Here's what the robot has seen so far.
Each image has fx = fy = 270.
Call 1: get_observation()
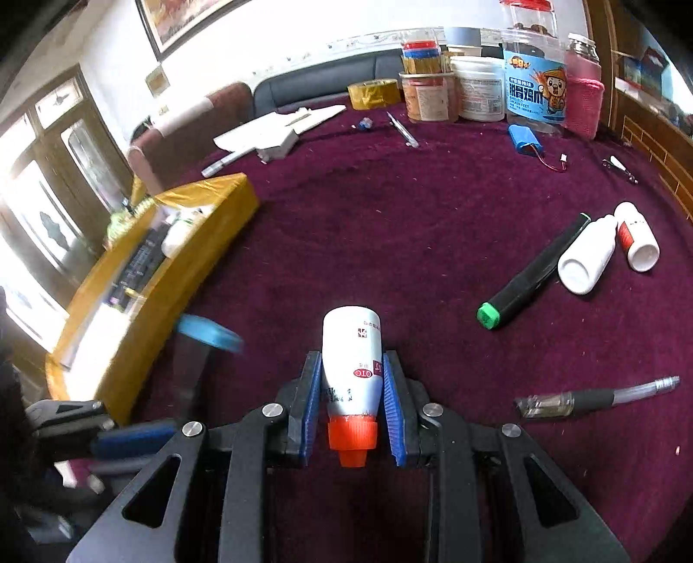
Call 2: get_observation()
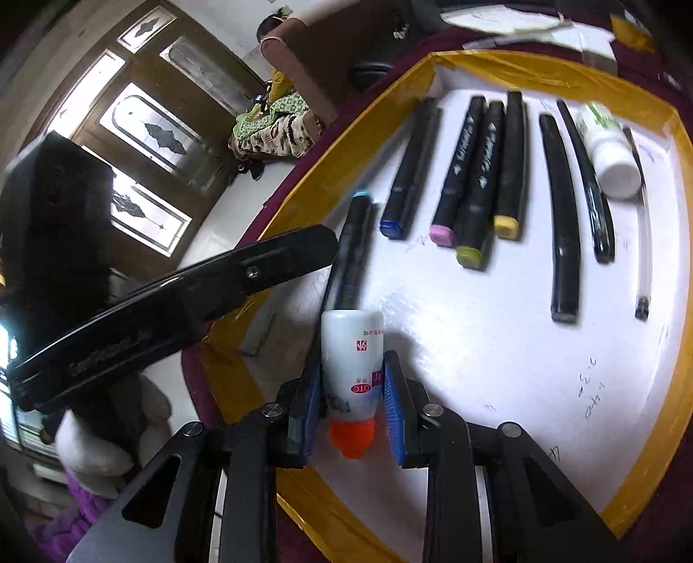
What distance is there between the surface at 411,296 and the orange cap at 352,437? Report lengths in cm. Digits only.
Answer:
7.4
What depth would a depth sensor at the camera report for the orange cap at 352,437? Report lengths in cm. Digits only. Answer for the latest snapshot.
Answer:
9.5
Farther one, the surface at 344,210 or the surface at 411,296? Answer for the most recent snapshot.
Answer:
surface at 344,210
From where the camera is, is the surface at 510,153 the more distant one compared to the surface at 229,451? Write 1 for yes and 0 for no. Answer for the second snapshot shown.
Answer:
1
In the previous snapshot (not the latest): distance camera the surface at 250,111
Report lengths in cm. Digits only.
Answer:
135.1
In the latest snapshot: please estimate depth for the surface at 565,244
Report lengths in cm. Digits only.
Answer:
9.0
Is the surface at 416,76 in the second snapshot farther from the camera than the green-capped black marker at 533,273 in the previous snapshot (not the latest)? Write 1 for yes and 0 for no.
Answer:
1
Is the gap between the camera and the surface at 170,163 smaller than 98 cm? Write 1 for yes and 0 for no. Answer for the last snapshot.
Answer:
0
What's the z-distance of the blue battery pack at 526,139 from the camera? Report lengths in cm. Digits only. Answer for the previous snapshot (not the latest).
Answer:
22.5
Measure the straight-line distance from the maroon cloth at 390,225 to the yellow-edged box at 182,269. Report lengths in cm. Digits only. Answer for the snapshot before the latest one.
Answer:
17.7
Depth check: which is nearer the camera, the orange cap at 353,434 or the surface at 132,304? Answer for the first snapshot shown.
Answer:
orange cap at 353,434
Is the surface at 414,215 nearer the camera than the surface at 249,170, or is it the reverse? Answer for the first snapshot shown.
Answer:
surface at 414,215
